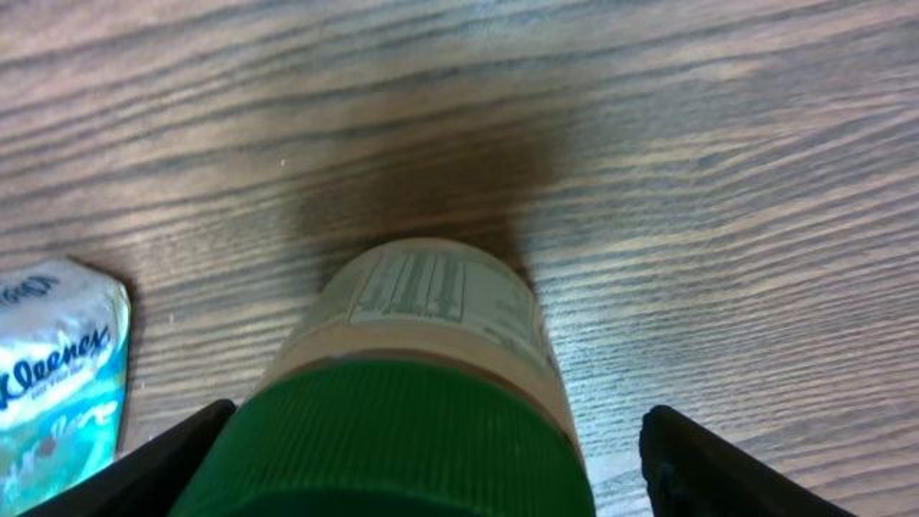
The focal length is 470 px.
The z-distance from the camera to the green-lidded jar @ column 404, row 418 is 6 centimetres.
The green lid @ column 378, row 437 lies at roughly 6 centimetres from the camera.
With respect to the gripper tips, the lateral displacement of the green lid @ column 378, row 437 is 1 centimetre left.
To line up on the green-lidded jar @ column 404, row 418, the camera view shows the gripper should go up.
